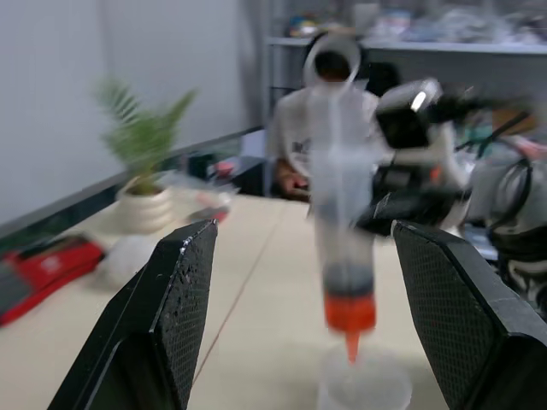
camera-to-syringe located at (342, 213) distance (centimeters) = 21.3
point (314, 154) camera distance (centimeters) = 21.3
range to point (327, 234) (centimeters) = 22.3
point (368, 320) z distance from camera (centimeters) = 24.4
